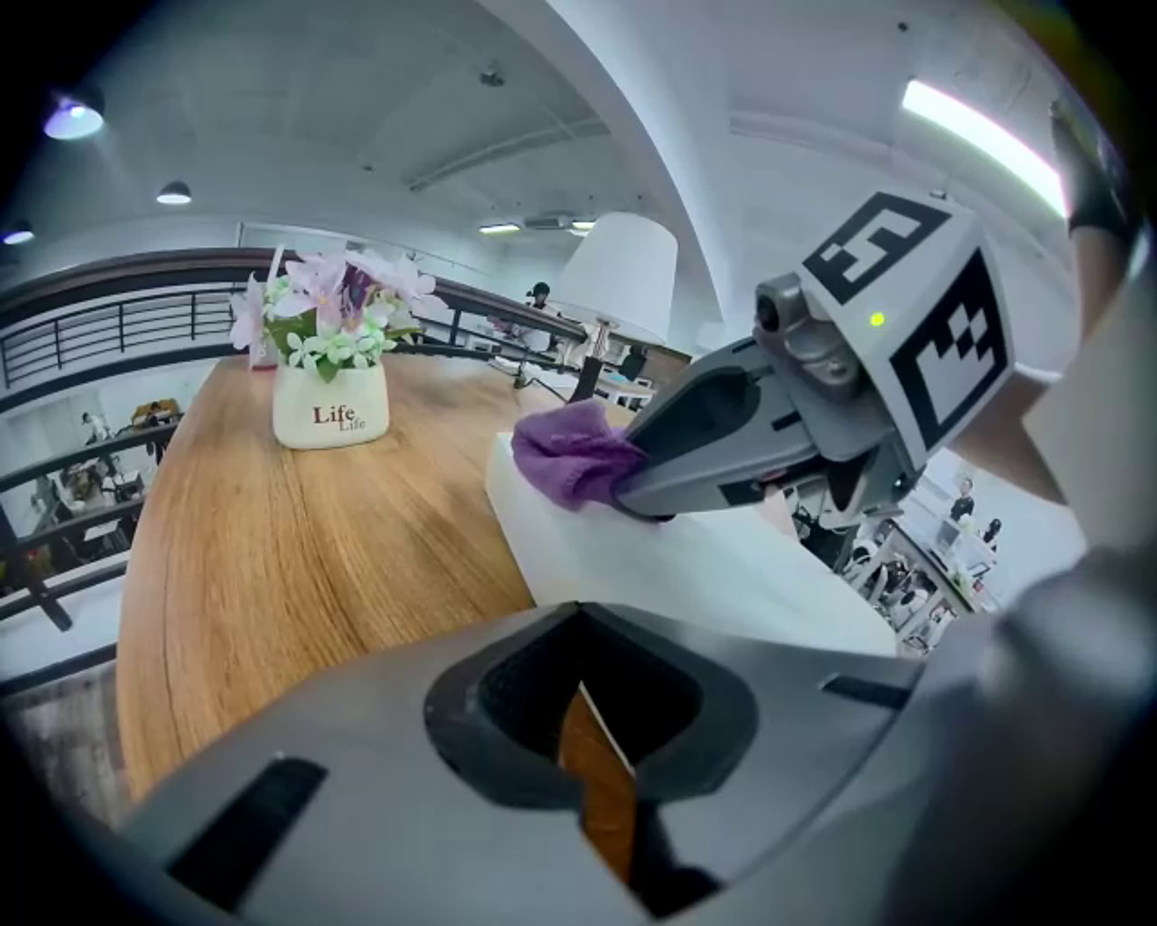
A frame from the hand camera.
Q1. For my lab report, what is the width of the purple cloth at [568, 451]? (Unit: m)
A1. I'd estimate 0.065 m.

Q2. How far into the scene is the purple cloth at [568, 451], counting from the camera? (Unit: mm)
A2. It's about 144 mm away.

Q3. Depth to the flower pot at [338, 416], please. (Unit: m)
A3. Around 0.212 m.

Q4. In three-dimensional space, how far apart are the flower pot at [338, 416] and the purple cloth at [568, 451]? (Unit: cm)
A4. roughly 23.9 cm

